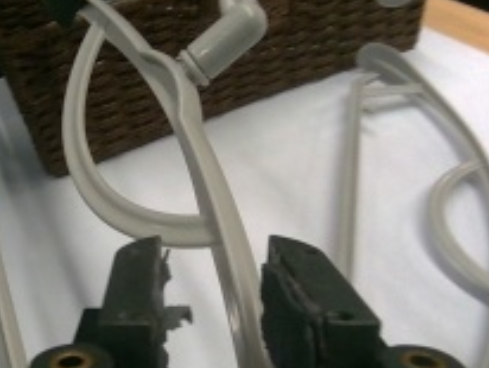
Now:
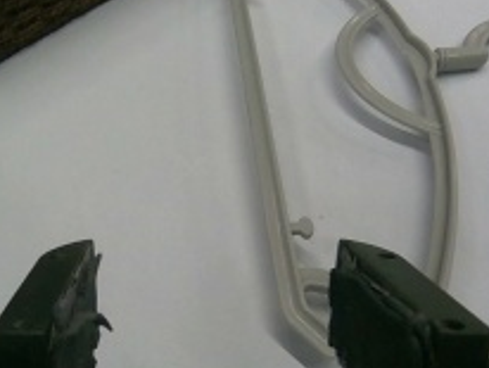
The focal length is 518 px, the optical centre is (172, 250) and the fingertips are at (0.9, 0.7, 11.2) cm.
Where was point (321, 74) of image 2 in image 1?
[412, 215]
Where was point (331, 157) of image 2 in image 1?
[402, 293]
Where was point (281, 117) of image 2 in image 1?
[367, 246]
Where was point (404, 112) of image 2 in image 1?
[478, 268]
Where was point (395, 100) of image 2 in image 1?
[472, 255]
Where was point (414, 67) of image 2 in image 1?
out of view
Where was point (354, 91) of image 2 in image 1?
[438, 238]
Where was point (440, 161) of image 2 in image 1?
out of view
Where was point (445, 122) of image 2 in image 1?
out of view
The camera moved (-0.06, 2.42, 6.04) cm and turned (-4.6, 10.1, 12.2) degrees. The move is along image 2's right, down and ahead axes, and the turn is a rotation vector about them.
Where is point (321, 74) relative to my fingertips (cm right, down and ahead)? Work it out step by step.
In image 1: (412, 215)
Lens distortion: small
Without the rotation = (412, 215) rotated by (4.6, -10.1, -12.2) degrees = (295, 138)
Parallax in y = 138 - 74 = 64 px
Pixels from centre = 138 - 250 = -112 px
Depth = (focal length * move down - pixels from centre * move ahead) / parallax = (518 * 2.42 - (-112) * 6.04) / 64 = (1253.56 - (-676.48)) / 64 = 1930.04 / 64 = 30.2 cm
Right of the camera = (x - centre x) * depth / focal length = (321 - 172) * 30.2 / 518 = 8.7 cm
Down from the camera = (y - centre y) * depth / focal length = (74 - 250) * 30.2 / 518 = -10.3 cm
Offset = (right, down, depth) - fingertips = (8.7, -10.3, 30.2) - (0.9, 0.7, 11.2) = (7.8, -11.0, 19.0) cm
Between the fingers? no
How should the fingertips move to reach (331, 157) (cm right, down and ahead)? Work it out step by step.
In image 1: (402, 293)
Lens distortion: small
Without the rotation = (402, 293) rotated by (4.6, -10.1, -12.2) degrees = (300, 213)
Parallax in y = 213 - 157 = 56 px
Pixels from centre = 213 - 250 = -37 px
Depth = (focal length * move down - pixels from centre * move ahead) / parallax = (518 * 2.42 - (-37) * 6.04) / 56 = (1253.56 - (-223.48)) / 56 = 1477.04 / 56 = 26.4 cm
Right of the camera = (x - centre x) * depth / focal length = (331 - 172) * 26.4 / 518 = 8.1 cm
Down from the camera = (y - centre y) * depth / focal length = (157 - 250) * 26.4 / 518 = -4.7 cm
Offset = (right, down, depth) - fingertips = (8.1, -4.7, 26.4) - (0.9, 0.7, 11.2) = (7.2, -5.4, 15.2) cm
Between the fingers? no
